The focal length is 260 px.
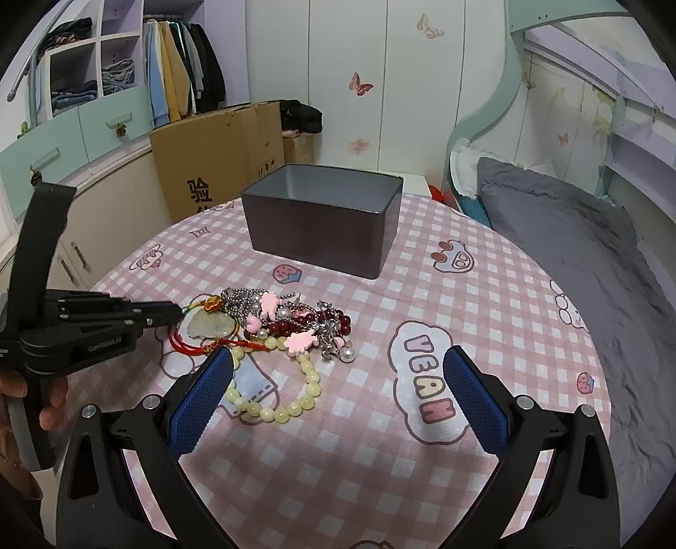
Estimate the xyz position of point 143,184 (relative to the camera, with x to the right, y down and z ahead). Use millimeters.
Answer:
(-743, -349, 759)

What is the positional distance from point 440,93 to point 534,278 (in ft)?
4.021

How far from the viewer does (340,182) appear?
0.240 m

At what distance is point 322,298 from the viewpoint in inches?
8.54

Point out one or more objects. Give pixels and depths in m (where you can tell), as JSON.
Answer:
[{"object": "grey bed", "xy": [592, 262]}, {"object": "pendant", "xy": [211, 325], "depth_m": 0.192}, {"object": "table", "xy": [485, 330], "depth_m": 0.187}, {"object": "bracelet", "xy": [278, 400]}, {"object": "open dark metal box", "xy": [320, 236], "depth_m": 0.225}]

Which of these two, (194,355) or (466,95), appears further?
(466,95)

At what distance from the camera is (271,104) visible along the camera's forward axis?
808 millimetres

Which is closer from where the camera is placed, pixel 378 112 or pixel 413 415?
pixel 413 415

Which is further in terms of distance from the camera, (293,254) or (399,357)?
(293,254)

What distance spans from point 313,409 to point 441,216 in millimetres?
285

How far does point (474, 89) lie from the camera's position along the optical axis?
92.8 centimetres

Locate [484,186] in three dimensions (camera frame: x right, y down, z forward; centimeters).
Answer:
(62.1, -37.1, 93.2)

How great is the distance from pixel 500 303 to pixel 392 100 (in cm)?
126.8

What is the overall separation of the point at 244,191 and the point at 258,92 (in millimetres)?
1334

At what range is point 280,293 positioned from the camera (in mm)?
223

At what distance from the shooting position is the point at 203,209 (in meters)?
0.881

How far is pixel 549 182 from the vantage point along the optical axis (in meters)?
0.862

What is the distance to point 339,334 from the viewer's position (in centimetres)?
18.0
